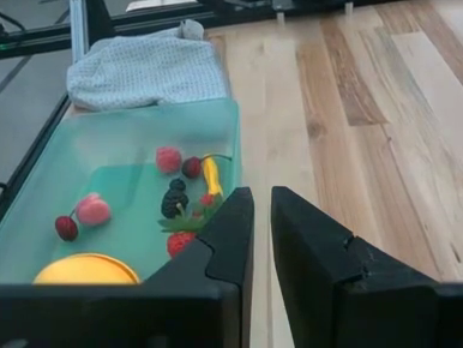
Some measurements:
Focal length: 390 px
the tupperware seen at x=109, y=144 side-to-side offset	Left: 14 cm
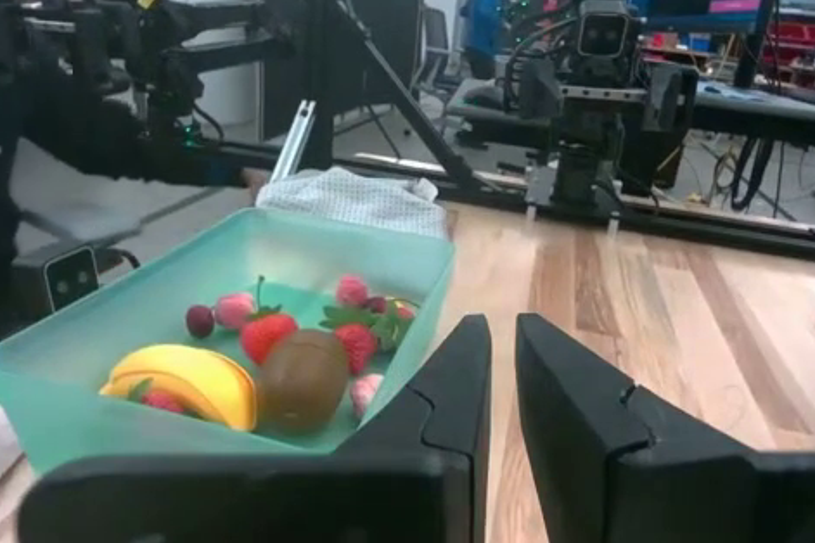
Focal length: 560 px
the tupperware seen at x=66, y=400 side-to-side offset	Left: 18 cm
